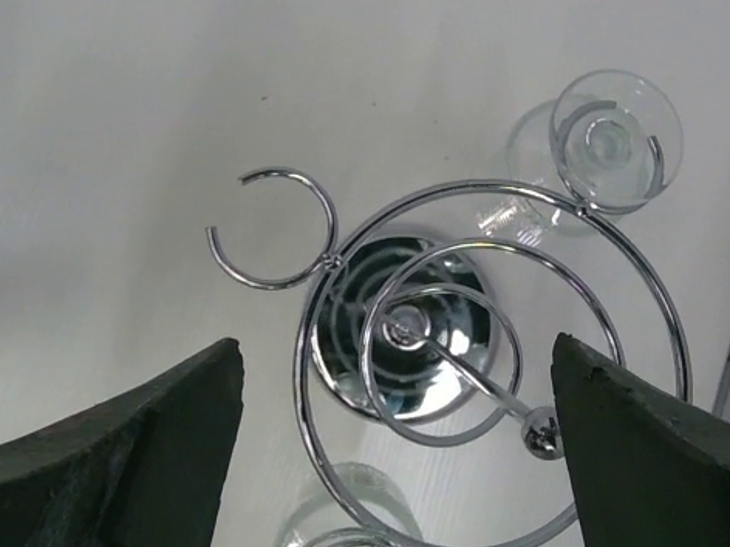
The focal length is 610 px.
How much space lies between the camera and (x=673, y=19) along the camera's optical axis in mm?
475

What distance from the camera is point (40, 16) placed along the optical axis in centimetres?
45.9

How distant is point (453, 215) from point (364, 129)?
95mm

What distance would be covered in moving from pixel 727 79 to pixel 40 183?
54.4 centimetres

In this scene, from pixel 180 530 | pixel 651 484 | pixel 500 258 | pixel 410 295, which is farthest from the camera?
pixel 500 258

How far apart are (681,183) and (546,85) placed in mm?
136

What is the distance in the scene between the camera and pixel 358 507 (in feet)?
0.731

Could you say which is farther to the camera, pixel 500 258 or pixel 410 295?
pixel 500 258

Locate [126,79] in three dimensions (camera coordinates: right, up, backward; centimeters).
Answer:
(-17.6, 14.4, -46.0)

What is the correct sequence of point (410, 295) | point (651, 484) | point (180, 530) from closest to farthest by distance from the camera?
point (651, 484), point (180, 530), point (410, 295)

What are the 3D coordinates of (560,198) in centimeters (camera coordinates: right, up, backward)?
(7.7, 3.0, -23.4)

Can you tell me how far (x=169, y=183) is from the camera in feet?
1.502

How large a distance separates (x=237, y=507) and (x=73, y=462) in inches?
15.94

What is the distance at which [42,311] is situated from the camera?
17.78 inches

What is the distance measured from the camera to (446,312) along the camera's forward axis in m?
0.441

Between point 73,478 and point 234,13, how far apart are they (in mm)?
452

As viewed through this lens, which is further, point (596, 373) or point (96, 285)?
point (96, 285)

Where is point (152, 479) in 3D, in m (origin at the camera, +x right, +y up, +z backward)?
(-0.033, -0.032, -0.097)

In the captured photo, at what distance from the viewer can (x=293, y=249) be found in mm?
459

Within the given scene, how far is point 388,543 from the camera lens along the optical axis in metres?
0.223

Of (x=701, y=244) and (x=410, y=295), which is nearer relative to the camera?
(x=410, y=295)

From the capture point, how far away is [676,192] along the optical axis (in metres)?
0.471

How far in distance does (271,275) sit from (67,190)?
0.522 ft
